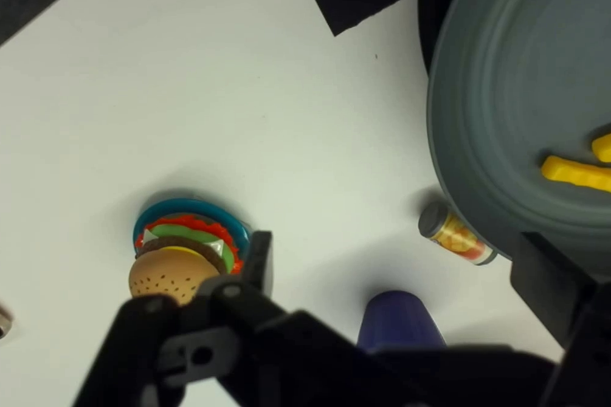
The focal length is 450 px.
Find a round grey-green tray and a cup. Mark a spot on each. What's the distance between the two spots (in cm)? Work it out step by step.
Round grey-green tray: at (552, 61), depth: about 23.1 cm
Cup: at (400, 319), depth: about 32.8 cm
Gap in the image plane: about 17.3 cm
Depth gap = 32.8 - 23.1 = 9.7 cm
Distance = sqrt(gap in the image plane^2 + depth gap^2) = sqrt(17.3^2 + 9.7^2) = 19.8 cm
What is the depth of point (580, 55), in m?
0.229
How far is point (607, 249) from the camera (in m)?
0.274
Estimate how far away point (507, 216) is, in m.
0.268
